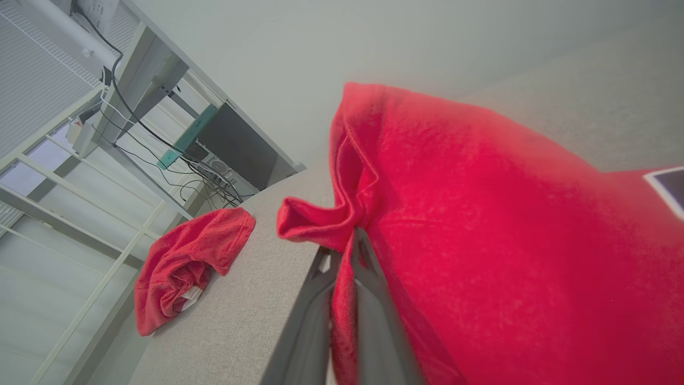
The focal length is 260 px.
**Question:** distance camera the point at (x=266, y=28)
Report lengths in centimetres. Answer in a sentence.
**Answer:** The camera is separated from the point at (x=266, y=28) by 54 centimeters.

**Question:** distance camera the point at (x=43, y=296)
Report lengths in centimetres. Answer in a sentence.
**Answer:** The camera is separated from the point at (x=43, y=296) by 146 centimeters.

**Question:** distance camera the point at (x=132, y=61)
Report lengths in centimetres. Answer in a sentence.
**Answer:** The camera is separated from the point at (x=132, y=61) by 73 centimeters.

